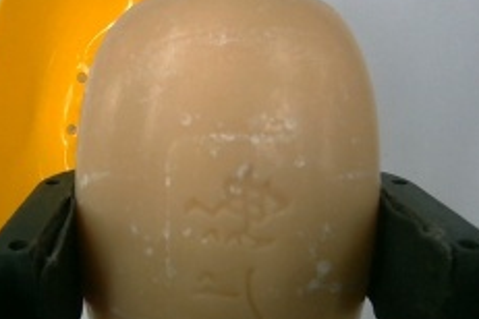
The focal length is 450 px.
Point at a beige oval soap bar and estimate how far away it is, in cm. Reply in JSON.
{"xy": [229, 175], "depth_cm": 7.1}
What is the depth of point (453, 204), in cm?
18.1
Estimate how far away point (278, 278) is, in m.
0.074
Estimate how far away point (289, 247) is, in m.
0.074
